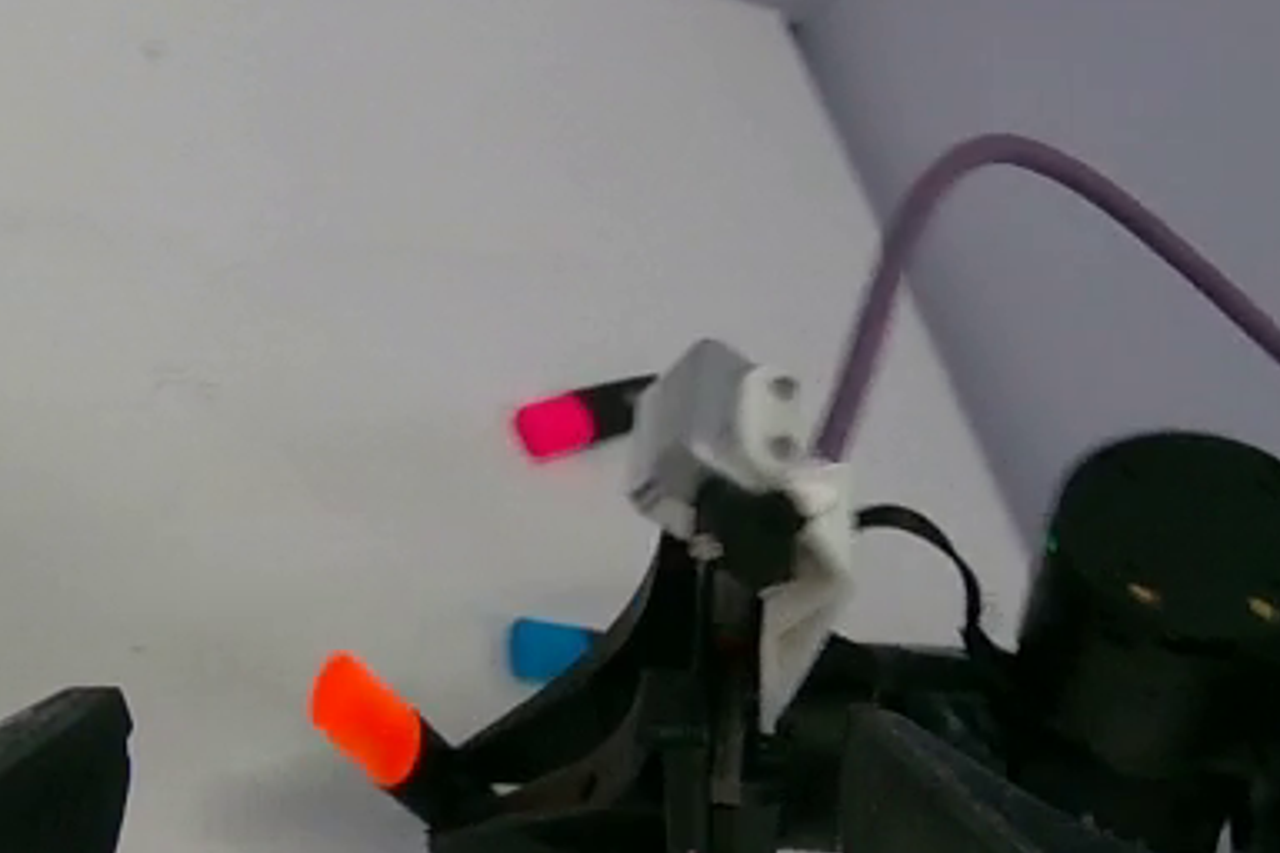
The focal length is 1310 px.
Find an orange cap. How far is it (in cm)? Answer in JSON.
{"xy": [368, 721], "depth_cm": 35.5}
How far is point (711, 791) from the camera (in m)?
0.317
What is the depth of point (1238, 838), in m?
0.316
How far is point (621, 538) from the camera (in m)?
0.618
